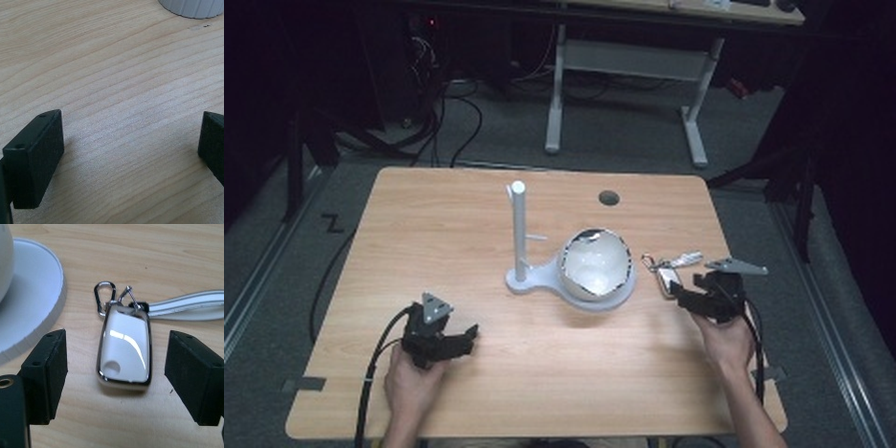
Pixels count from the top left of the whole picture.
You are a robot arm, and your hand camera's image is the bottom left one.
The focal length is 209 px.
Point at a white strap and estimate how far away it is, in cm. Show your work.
Pixel: (197, 305)
Edges: (192, 294), (195, 320)
Size in pixels = sqrt((195 - 192)^2 + (320 - 294)^2) = 26 px
Real size: about 2.3 cm
Distance = focal length * real size / size in pixels = 209 * 2.3 / 26 = 18.5 cm
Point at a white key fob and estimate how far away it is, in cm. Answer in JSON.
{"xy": [125, 346], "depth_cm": 15.9}
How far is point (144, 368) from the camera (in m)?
0.150
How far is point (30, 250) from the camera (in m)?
0.232
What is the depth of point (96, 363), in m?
0.169
